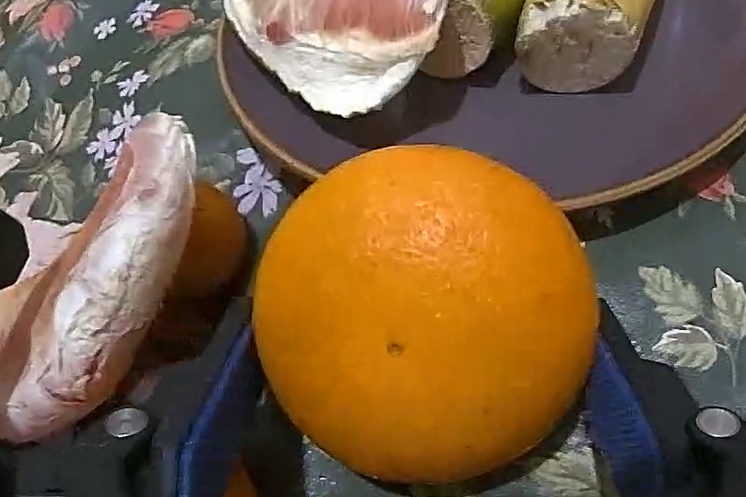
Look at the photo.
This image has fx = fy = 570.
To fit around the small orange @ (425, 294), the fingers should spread 5.9 cm.
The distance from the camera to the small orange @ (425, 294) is 8.3 cm.
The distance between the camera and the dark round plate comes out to 15.0 cm.
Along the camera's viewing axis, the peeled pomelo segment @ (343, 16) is 15.4 cm out.
